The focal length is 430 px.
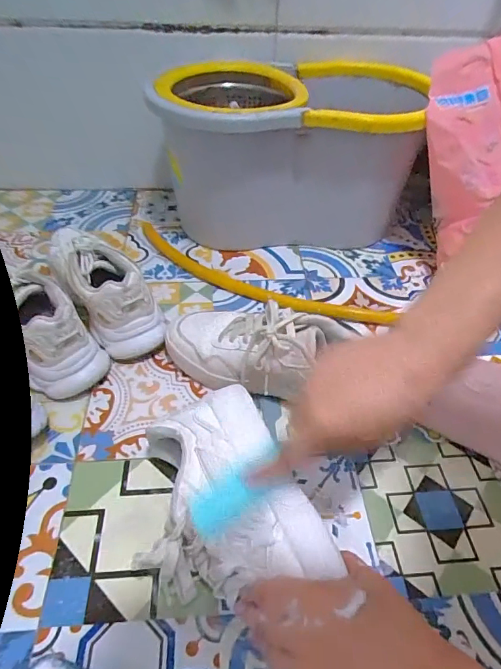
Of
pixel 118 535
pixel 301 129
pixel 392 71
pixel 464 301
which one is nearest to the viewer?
pixel 464 301

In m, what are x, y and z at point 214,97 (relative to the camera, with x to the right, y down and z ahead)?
(-0.060, -0.399, 0.725)

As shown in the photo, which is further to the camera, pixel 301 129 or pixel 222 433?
pixel 301 129

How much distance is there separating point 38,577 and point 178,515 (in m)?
0.15

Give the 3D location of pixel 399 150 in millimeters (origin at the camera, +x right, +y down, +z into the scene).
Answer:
(225, -276, 648)

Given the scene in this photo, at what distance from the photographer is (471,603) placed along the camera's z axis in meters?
0.38

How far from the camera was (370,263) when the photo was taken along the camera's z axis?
2.346ft

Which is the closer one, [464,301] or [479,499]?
[464,301]

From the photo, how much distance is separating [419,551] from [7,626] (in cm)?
36.8

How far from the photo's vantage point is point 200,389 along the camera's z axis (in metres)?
0.53

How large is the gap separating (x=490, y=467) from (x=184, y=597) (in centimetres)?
34.0

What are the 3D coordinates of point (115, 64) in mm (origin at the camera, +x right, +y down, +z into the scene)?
(-225, -450, 719)

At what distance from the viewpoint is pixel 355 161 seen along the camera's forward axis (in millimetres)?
654

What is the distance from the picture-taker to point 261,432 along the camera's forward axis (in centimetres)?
39.2

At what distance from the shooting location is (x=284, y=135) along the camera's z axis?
0.59m

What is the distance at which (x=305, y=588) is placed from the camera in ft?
0.93

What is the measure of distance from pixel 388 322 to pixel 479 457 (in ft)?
0.69

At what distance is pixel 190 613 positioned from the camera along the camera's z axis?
1.206 feet

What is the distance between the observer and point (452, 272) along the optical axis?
28.8 cm

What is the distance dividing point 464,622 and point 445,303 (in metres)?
0.29

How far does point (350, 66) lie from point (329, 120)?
220mm

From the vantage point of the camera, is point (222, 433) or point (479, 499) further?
point (479, 499)

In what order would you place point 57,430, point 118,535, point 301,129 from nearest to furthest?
point 118,535 < point 57,430 < point 301,129
